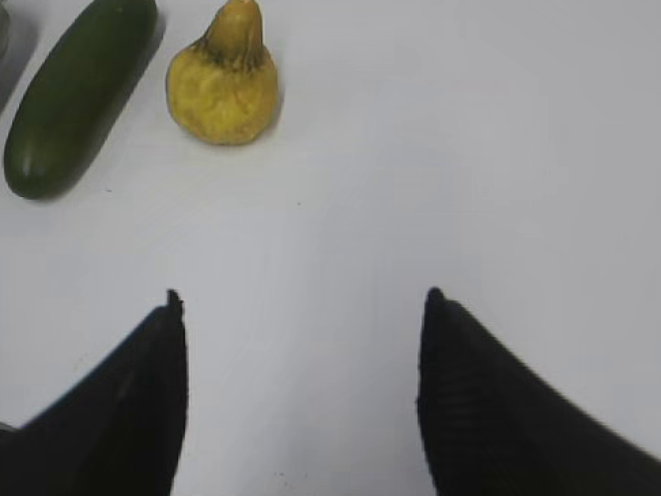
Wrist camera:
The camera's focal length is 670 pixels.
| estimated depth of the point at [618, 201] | 0.42m. |
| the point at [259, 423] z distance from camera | 0.34m. |
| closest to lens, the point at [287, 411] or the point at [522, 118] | The point at [287, 411]. |
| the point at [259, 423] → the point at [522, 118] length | 0.27m. |
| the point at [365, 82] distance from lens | 0.46m. |
